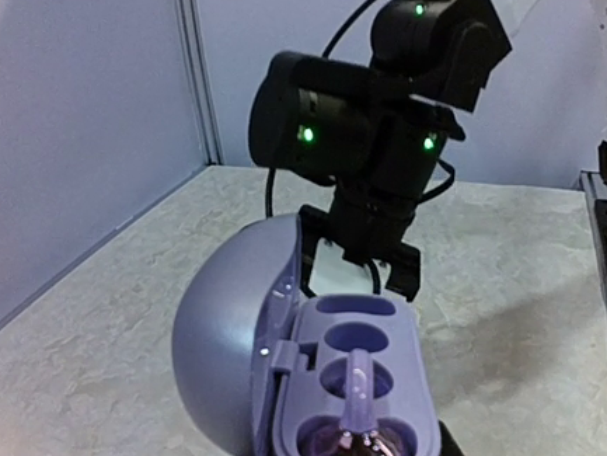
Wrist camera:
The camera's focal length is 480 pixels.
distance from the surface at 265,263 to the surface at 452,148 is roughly 0.775 m
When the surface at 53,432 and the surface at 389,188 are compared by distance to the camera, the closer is the surface at 389,188.
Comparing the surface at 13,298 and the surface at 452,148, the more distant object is the surface at 452,148.
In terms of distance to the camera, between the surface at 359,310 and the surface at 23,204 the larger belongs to the surface at 23,204.
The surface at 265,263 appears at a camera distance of 0.082 m.
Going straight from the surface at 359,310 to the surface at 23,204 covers 0.662 m.
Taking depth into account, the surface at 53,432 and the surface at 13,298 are 0.290 m apart.
